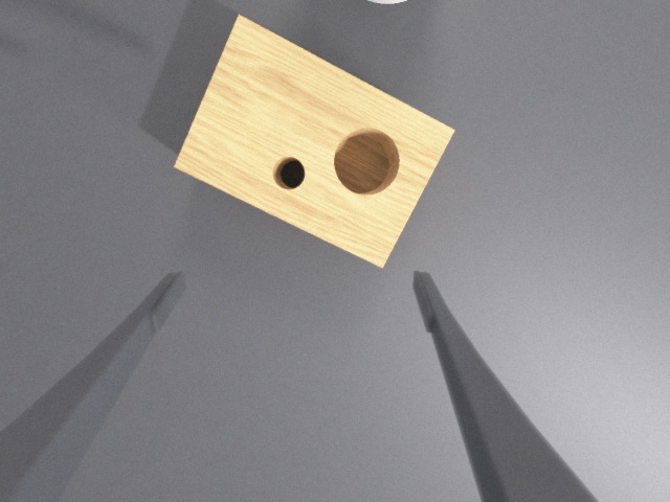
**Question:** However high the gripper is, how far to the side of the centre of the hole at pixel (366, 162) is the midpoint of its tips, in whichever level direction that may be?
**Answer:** 4.6 centimeters.

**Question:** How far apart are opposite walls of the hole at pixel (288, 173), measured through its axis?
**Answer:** 1.7 centimeters.

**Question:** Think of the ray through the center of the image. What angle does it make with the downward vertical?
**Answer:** 10 deg.

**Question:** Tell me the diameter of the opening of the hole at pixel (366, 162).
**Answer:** 3.5 centimeters.

